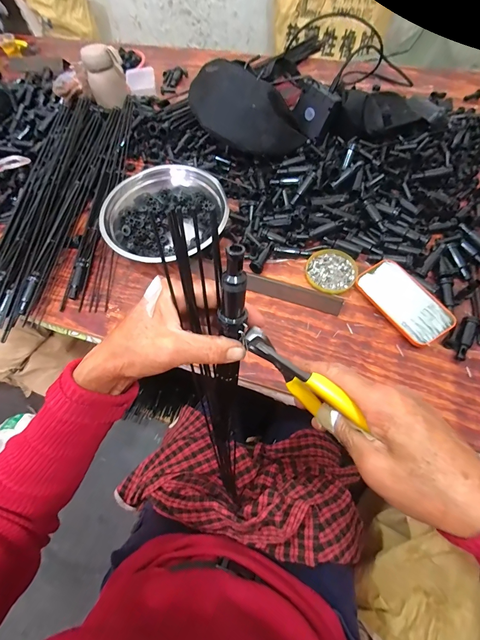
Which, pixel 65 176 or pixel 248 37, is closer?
pixel 65 176

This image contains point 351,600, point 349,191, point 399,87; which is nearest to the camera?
point 351,600

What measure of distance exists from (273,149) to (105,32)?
193.9 cm

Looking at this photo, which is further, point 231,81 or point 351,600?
point 231,81

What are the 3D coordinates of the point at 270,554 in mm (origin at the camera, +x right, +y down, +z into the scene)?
(47, 360, 471)

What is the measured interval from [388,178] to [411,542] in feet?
2.188

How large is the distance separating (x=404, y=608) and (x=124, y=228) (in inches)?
34.79

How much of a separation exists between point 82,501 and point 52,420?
1.034 meters

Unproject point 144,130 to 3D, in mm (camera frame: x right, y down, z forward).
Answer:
(-221, -439, 712)

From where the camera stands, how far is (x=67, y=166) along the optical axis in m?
0.639

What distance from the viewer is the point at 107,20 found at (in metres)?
1.710

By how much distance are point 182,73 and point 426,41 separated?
3.613ft

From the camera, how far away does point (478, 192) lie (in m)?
0.573

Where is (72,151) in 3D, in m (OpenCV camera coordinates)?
(-0.357, -0.359, 0.654)

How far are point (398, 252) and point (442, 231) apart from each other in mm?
97

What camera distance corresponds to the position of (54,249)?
570mm

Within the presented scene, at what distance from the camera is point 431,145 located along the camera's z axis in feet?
1.979

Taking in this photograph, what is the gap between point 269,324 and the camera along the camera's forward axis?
1.614ft

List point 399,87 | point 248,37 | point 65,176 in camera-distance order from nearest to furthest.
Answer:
point 65,176
point 399,87
point 248,37

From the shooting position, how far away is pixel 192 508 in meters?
0.472

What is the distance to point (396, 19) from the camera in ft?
4.318

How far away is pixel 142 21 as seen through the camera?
1651mm

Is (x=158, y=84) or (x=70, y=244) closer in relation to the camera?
(x=70, y=244)
